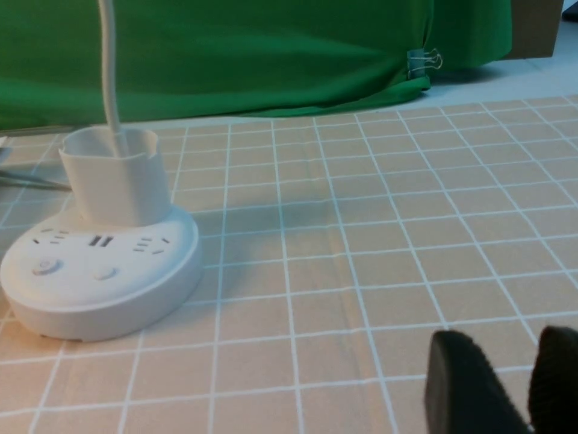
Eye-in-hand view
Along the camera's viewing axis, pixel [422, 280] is 379mm out.
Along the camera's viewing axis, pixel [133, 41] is 592mm out.
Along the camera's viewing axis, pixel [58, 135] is 608mm out.
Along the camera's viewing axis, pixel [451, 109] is 621mm out.
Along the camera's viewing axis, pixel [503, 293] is 364mm out.
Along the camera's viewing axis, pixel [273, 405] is 296mm out.
